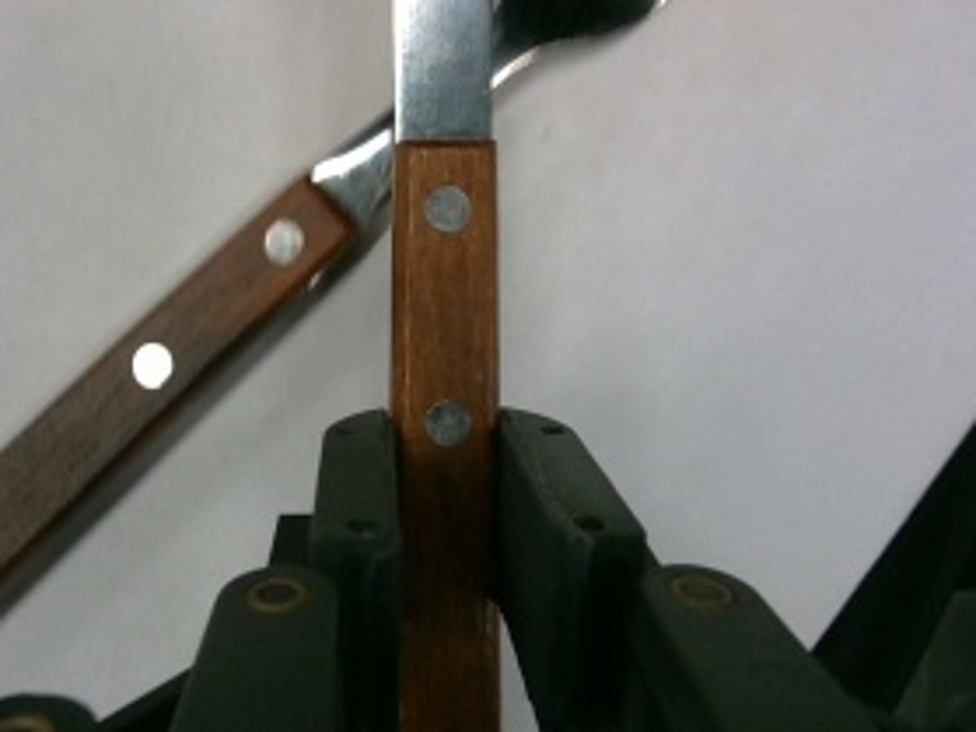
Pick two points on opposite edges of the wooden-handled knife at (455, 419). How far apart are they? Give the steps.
True size ≈ 1.2 cm
Endpoints: (394, 420), (496, 419)
Size in the image = √((496 − 394)² + (420 − 419)²) = 102 px
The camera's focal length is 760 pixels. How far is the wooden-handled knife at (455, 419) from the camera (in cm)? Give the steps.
Depth = focal length × true size ÷ size in the image = 760 × 1.2 ÷ 102 = 8.9 cm
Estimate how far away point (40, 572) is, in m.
0.121
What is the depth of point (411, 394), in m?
0.088
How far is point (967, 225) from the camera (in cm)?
12.9
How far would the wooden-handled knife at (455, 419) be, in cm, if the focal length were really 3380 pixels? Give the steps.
Depth = focal length × true size ÷ size in the image = 3380 × 1.2 ÷ 102 = 39.8 cm
